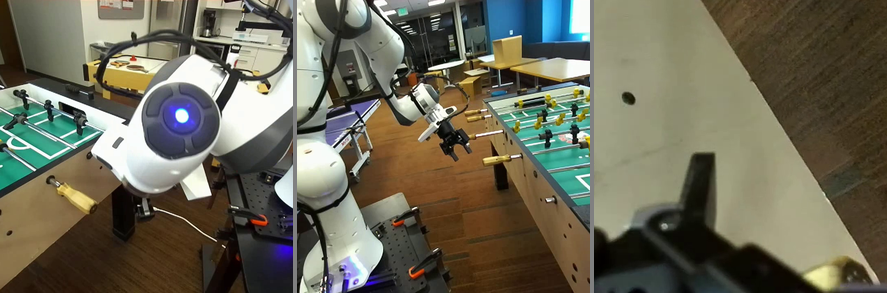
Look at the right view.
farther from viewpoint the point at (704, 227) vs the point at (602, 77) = The point at (602, 77).
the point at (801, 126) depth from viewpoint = 45.8 inches.
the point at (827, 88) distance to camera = 43.1 inches.
